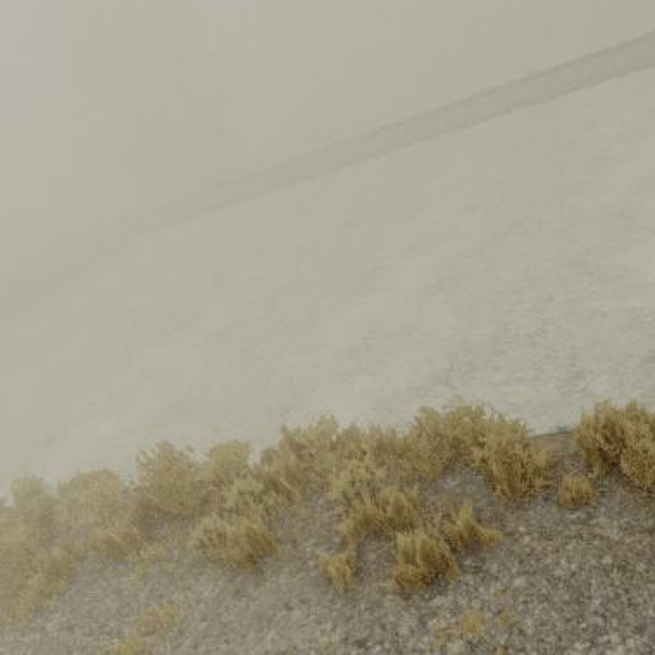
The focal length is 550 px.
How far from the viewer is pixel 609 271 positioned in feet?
29.7

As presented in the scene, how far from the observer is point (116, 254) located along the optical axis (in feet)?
108

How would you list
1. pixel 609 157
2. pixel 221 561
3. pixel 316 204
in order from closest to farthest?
1. pixel 221 561
2. pixel 609 157
3. pixel 316 204

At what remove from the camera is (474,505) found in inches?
179

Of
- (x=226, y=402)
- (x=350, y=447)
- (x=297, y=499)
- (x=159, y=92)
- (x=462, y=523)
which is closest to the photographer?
(x=462, y=523)

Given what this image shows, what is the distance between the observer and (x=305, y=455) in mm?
6105

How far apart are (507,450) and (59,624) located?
4514mm

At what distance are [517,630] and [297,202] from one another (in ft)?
89.4

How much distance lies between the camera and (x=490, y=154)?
23068 mm

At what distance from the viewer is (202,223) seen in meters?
33.3

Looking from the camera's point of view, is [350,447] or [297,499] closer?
[297,499]

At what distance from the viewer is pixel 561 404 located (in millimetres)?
6232

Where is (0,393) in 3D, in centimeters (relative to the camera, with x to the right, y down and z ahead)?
(-896, 192, 1570)

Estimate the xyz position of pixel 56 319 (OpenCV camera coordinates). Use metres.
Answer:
(-10.34, -0.16, 22.07)

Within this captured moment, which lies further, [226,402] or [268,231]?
[268,231]

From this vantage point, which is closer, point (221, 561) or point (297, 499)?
point (221, 561)

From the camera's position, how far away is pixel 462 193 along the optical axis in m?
18.1

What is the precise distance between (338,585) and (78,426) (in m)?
8.93

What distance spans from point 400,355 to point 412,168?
64.4ft

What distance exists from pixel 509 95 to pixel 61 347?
23763 mm

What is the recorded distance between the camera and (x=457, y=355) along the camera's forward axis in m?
8.32

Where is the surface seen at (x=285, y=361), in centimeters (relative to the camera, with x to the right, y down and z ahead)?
(-78, 69, 1063)
